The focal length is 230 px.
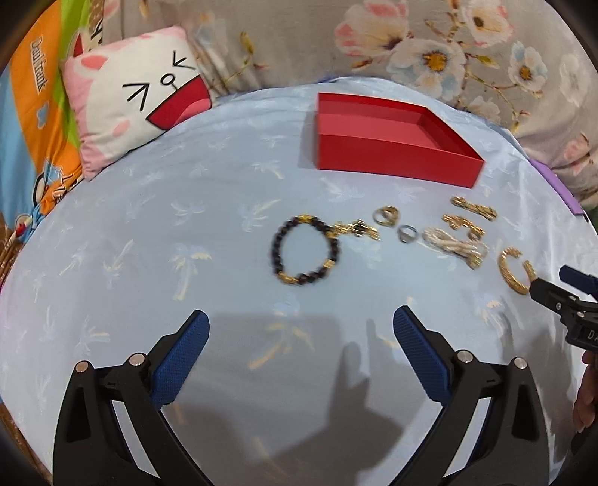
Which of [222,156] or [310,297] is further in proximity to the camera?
[222,156]

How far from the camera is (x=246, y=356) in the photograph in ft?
0.431

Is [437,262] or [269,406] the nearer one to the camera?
[269,406]

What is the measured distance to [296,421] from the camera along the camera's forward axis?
0.104 m

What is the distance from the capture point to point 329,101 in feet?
1.322

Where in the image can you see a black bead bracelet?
[305, 254]

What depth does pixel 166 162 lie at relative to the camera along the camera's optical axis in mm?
309

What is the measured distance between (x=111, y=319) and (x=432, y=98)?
731 mm

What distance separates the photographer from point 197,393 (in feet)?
0.367

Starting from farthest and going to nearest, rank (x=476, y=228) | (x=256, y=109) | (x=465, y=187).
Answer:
(x=256, y=109), (x=465, y=187), (x=476, y=228)

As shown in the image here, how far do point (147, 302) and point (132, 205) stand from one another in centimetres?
15.5

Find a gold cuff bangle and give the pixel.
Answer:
(514, 270)

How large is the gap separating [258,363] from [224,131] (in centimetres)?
39.0

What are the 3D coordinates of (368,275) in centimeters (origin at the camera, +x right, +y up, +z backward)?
(5.4, -2.6, -17.2)

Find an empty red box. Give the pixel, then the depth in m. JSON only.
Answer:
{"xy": [392, 146], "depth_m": 0.240}

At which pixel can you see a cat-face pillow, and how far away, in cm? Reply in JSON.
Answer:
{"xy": [135, 93], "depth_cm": 30.0}

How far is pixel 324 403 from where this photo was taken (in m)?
0.111

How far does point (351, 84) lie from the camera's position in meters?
0.460

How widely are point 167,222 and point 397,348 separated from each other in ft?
0.784

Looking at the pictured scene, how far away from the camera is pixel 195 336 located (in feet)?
0.302

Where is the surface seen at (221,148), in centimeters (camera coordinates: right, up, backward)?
(-12.2, 14.8, -32.7)
